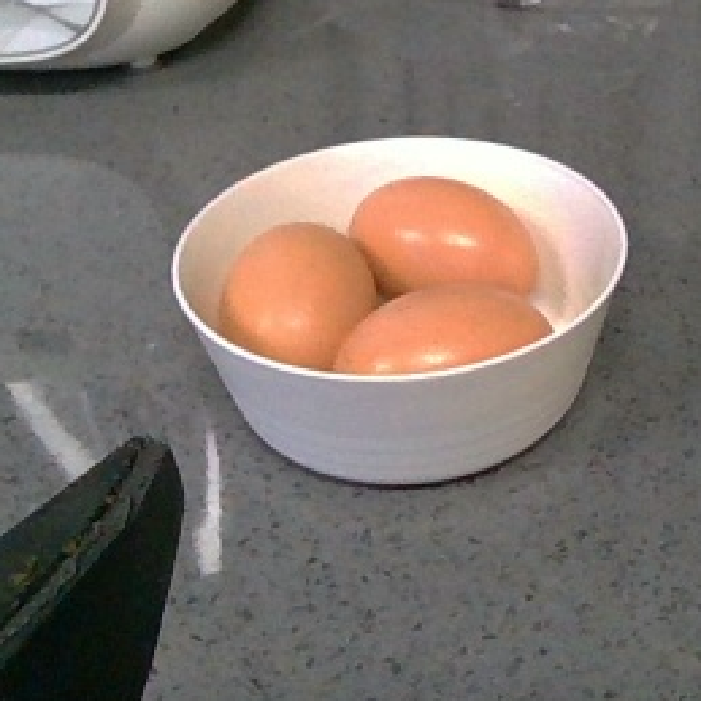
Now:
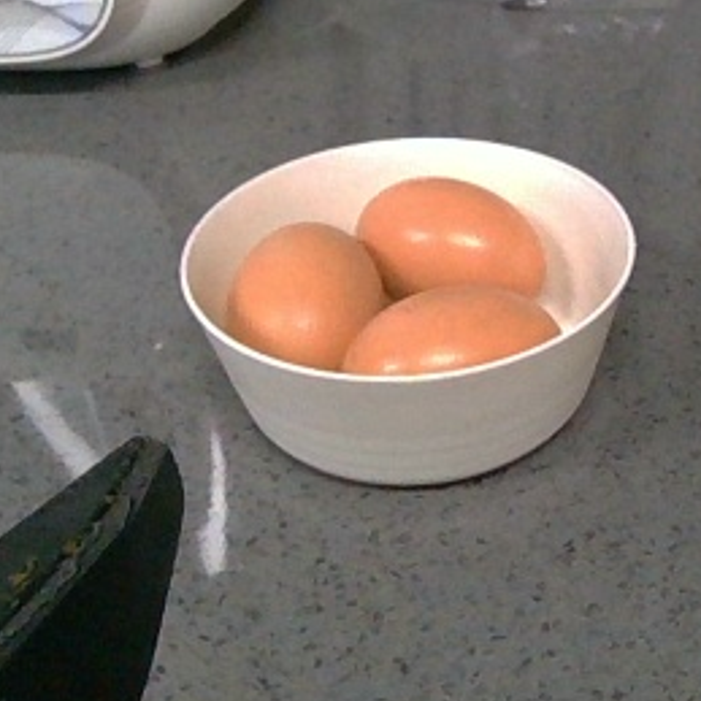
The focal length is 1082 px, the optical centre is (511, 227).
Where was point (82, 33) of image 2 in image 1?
[75, 33]
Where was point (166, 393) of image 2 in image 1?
[159, 393]
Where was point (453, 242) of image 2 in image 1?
[445, 241]
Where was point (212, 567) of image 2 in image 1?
[204, 566]
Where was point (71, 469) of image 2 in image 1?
[65, 469]
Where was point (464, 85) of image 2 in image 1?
[458, 84]
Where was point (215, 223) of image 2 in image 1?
[206, 223]
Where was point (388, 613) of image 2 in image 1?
[380, 612]
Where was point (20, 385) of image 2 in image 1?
[13, 386]
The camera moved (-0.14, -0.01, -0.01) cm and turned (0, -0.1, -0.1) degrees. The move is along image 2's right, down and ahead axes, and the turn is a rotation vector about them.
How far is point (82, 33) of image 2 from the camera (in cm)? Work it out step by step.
Same point in image 1: (75, 33)
Lens distortion: small
With the camera's turn undone = (75, 33) rotated by (0, 0.1, 0.1) degrees = (78, 32)
Parallax in x = 78 − 82 = -4 px, too small to triangulate
Depth ≈ 45.6 cm
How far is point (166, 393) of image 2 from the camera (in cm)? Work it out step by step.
Same point in image 1: (159, 393)
Lens distortion: small
With the camera's turn undone = (159, 393) rotated by (0, 0.1, 0.1) degrees = (161, 392)
Parallax in x = 161 − 166 = -5 px, too small to triangulate
Depth ≈ 30.5 cm
